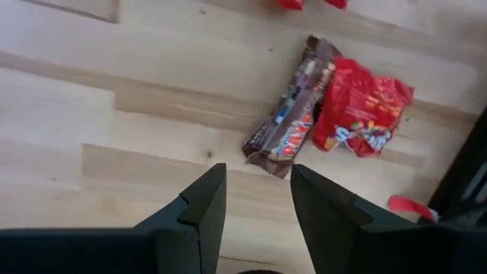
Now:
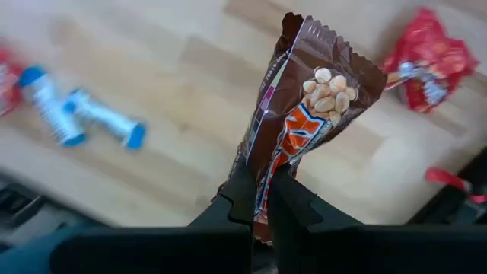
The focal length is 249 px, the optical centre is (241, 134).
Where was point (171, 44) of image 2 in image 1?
[65, 161]
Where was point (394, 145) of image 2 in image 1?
hidden
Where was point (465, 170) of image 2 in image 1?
[432, 195]
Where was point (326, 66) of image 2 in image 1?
moved
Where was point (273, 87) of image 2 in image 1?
moved
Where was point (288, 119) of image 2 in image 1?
moved
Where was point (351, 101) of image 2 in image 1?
moved
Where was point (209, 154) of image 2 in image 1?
hidden
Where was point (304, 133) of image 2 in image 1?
moved
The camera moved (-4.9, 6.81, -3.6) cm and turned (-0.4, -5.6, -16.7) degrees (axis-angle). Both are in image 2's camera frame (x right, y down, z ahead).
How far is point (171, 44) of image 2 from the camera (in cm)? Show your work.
Same point in image 1: (65, 161)
Lens distortion: small
Without the rotation = (65, 161) rotated by (0.4, 5.6, 16.7) degrees = (99, 113)
Disparity in x = 99 − 171 = -72 px
Pixels from centre = 99 − 241 = -142 px
Depth = (focal length × move right − pixels from centre × move ahead) ÷ disparity = (249 × (-4.9) − (-142) × (-3.6)) ÷ (-72) = (-1220.1 − 511.2) ÷ (-72) = -1731.3 ÷ (-72) = 24.0 cm
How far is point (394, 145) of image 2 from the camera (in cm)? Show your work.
Same point in image 1: hidden, so can't triangulate
Depth by eye ≈ 24.2 cm
